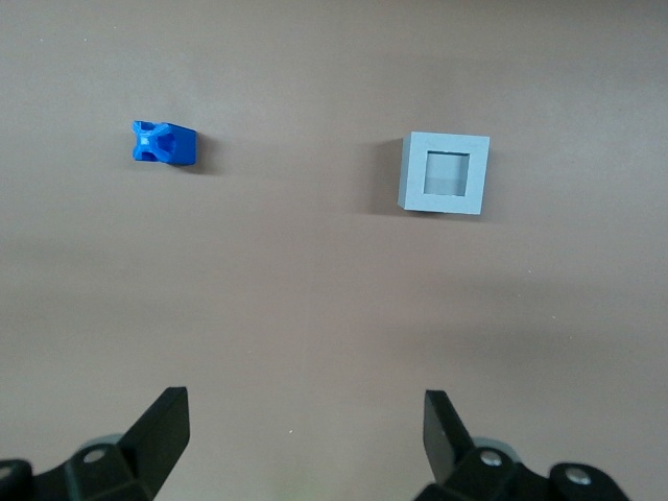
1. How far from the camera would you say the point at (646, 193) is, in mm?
543 millimeters
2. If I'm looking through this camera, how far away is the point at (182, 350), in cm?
59.6 centimeters
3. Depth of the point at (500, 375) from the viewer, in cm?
59.3 centimeters
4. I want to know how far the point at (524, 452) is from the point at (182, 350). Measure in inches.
21.4 inches
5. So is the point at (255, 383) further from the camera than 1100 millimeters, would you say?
No
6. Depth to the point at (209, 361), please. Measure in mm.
599 millimeters
